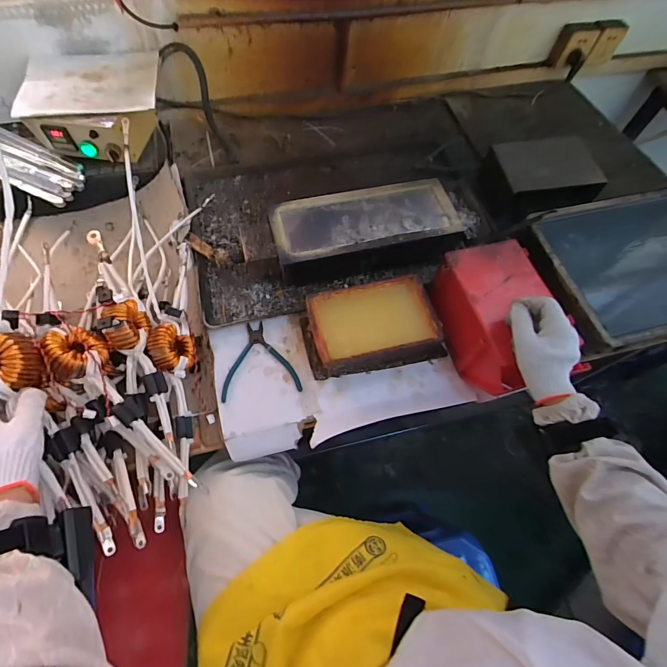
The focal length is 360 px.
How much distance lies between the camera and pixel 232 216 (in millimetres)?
765

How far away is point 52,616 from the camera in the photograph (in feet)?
0.937

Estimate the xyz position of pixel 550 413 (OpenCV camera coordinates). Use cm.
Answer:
(27.0, 10.0, 45.1)

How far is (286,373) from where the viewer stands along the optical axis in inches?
23.80

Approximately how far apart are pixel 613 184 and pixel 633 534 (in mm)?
895

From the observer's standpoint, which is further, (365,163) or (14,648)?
(365,163)

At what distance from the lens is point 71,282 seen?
2.313 ft

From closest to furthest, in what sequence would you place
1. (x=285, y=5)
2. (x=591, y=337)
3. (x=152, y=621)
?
(x=152, y=621) < (x=591, y=337) < (x=285, y=5)

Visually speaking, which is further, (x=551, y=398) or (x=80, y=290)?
(x=80, y=290)

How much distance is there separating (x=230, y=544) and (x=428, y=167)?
0.843 meters

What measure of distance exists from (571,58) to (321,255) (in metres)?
0.982

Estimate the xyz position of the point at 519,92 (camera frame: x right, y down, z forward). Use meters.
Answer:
(0.543, -0.705, 1.060)

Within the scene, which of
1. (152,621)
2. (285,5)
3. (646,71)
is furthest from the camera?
(646,71)

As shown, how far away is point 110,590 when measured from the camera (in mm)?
526

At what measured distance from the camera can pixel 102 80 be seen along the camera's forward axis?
73.2 centimetres

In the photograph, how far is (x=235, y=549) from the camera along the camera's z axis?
19.34 inches

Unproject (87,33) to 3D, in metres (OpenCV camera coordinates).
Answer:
(-0.507, -0.619, 0.746)

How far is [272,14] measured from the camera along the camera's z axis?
2.580 ft

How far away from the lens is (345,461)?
1323 millimetres

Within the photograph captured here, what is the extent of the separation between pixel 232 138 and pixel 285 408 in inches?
27.58

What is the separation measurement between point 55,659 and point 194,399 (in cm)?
37.1

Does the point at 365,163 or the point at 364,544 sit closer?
the point at 364,544

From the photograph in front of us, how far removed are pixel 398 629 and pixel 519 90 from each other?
1307mm
